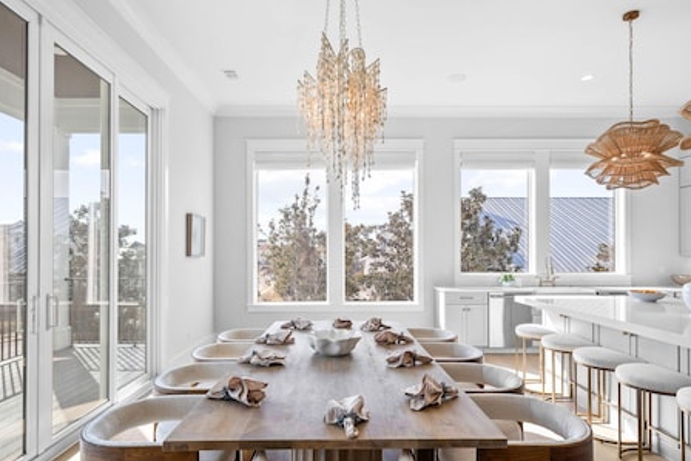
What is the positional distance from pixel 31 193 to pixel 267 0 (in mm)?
2101

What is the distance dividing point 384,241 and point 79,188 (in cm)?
380

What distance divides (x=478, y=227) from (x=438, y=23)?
290 centimetres

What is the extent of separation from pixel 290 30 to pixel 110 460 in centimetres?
348

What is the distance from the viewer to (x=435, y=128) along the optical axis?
6048mm

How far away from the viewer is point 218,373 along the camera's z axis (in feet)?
7.62

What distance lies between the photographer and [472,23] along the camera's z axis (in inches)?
152

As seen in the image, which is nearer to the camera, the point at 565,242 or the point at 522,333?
the point at 522,333

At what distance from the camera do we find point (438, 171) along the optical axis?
598cm

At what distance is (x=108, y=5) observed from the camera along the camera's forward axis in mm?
3272

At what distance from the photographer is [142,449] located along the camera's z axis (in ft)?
4.42

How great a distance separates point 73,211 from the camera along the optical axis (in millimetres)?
2936

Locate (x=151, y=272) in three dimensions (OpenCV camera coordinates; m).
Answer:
(-1.73, 0.38, 4.07)

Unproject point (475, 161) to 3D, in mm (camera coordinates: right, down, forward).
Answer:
(1677, -885, 6066)

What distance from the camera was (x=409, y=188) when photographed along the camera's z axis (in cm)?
607

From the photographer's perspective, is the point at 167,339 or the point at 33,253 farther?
the point at 167,339

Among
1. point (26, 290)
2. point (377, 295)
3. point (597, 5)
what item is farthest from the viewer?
point (377, 295)

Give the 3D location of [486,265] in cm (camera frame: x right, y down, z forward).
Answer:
(182, 47, 601)

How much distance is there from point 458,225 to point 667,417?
348cm

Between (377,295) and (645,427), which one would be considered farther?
(377,295)

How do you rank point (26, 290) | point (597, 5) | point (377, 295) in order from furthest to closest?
point (377, 295) → point (597, 5) → point (26, 290)

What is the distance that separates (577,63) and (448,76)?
4.03 ft

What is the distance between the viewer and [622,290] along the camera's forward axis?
5417 mm
